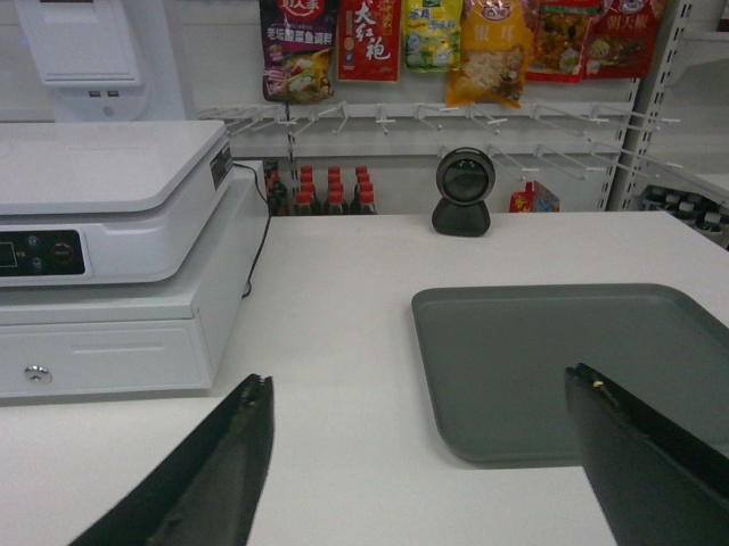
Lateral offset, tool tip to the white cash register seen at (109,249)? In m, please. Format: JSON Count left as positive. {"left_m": 0.212}
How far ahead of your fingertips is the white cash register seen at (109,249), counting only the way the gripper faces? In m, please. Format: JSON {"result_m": 0.241}
